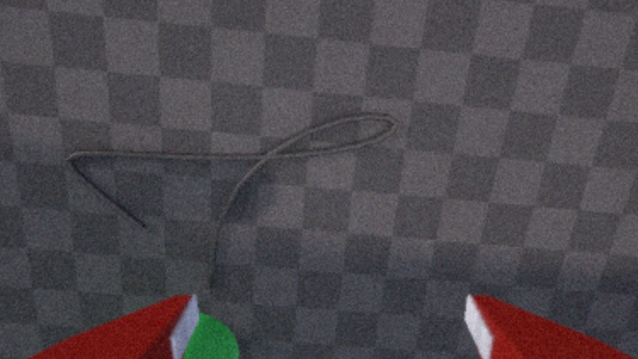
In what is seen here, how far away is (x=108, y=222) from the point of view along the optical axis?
230mm

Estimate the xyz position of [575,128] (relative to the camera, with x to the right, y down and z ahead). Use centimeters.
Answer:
(13.0, -2.6, 20.9)

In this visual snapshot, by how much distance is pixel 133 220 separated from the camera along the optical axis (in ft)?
0.74

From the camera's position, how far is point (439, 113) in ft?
0.68

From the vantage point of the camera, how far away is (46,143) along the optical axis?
21.7 centimetres

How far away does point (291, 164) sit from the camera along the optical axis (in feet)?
0.71

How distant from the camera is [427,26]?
196mm

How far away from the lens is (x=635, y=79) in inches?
7.93

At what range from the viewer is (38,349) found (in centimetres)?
25.6

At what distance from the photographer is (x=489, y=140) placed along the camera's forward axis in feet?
0.70

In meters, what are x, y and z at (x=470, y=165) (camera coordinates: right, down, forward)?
(0.079, -0.007, 0.216)
